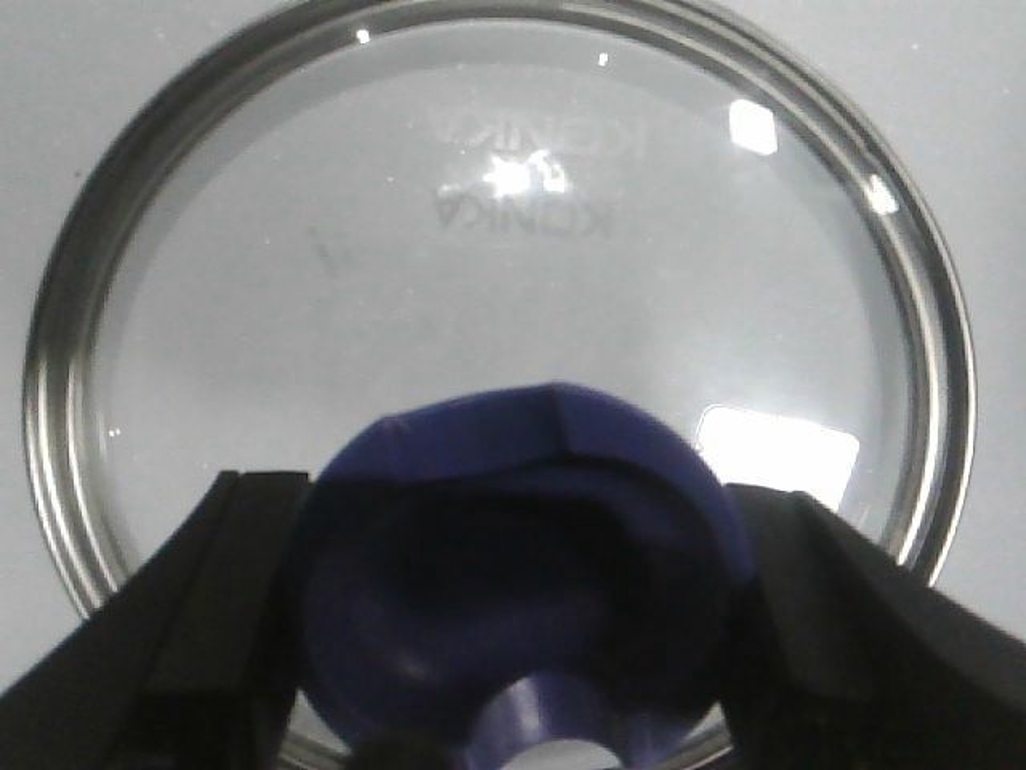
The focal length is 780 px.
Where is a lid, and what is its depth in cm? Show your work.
Location: (390, 207)
Edges: (37, 313), (950, 275)
Apparent span = √((950 - 37)² + (313 - 275)²) = 914 px
Actual span ≈ 17.1 cm
Distance = focal length × actual span / apparent span = 780 × 17.1 / 914 = 14.6 cm
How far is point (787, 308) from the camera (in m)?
0.154
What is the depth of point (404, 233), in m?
0.149
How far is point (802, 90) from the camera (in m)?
0.144
